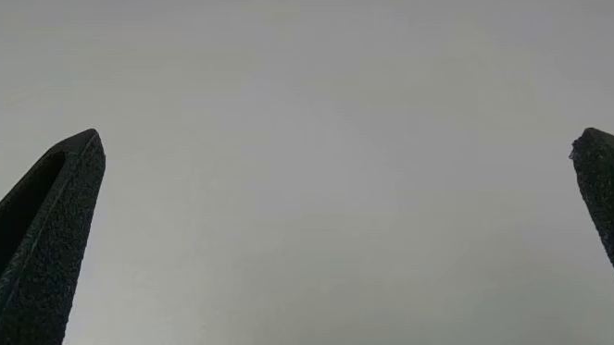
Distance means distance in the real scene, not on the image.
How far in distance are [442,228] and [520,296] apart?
0.04m

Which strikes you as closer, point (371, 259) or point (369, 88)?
point (371, 259)

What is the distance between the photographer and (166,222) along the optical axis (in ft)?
0.89

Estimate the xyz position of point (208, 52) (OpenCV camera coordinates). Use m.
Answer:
(-0.061, -0.075, 0.370)

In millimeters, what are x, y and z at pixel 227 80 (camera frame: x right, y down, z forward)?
(-47, -54, 349)

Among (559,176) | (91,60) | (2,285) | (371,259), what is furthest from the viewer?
(91,60)

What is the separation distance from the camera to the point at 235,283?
24.9cm

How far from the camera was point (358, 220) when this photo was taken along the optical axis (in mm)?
273

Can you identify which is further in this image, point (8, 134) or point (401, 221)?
point (8, 134)

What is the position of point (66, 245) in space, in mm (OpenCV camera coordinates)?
(-40, 12, 99)

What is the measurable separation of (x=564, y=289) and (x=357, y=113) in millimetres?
138

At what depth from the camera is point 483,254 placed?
26.0 cm

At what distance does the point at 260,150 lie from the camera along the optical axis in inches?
12.02

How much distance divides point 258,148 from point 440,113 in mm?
102

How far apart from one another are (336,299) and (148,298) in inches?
3.02

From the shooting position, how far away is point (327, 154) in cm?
30.5

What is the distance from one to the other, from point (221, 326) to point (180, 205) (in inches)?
2.68

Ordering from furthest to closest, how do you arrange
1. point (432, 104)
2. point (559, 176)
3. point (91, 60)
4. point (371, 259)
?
point (91, 60)
point (432, 104)
point (559, 176)
point (371, 259)

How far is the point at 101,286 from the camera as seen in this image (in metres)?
0.25

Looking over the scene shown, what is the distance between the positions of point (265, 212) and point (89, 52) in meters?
0.18

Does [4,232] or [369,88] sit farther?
[369,88]

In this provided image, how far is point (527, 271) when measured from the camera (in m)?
0.25

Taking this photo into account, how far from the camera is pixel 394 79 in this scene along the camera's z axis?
35.0cm
